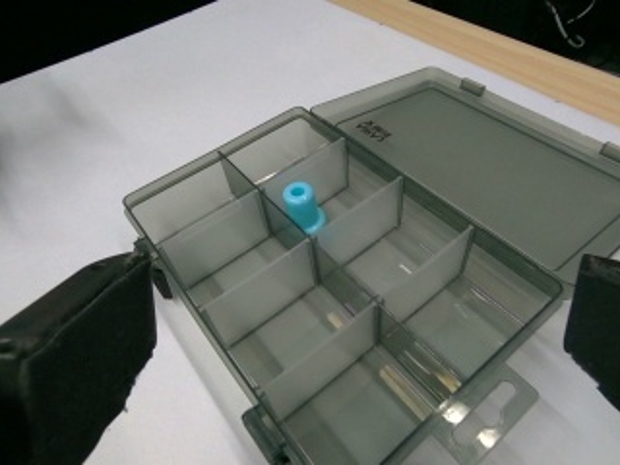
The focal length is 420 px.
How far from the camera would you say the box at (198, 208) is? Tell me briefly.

Roughly 0.278 meters.

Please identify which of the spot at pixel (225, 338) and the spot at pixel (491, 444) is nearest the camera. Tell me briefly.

Looks like the spot at pixel (491, 444).

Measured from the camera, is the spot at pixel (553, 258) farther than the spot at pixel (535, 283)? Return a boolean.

True

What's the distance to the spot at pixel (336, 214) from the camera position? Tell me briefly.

Close to 0.274 meters.

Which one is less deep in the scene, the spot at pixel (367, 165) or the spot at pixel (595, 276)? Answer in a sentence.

That would be the spot at pixel (595, 276).

